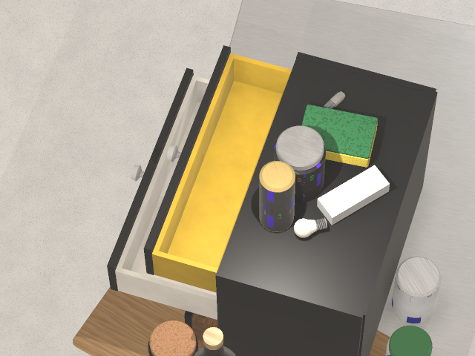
please estimate depth for the sponge at (343, 133)
No need to be exact.
10 feet

Work out how far the bulb at (309, 226) is from the camera's viewpoint. No need to be exact.
9 feet

i need the depth for the plug at (335, 100)
No need to be exact.
10 feet

What's the camera's distance to the jar at (303, 159)? No need to be exact.
9 feet

Would the surface at (304, 128) be more than 16 feet from the camera in this shot?
nope

What is the depth value of the surface at (384, 178)? No need to be exact.
10 feet

